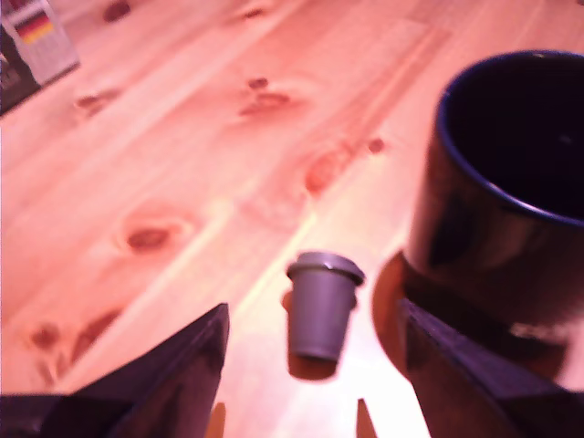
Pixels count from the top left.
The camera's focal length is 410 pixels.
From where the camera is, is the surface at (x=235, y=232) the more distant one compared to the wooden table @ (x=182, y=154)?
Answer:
No
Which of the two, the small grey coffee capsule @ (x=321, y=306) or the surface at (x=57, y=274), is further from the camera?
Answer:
My answer is the surface at (x=57, y=274).
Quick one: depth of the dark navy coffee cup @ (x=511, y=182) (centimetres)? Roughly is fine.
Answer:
It's 19 centimetres away.
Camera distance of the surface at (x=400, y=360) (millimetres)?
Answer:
The depth is 180 millimetres.
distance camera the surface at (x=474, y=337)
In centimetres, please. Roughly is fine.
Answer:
Close to 17 centimetres.
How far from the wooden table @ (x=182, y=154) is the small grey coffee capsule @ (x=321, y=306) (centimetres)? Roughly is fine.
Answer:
15 centimetres
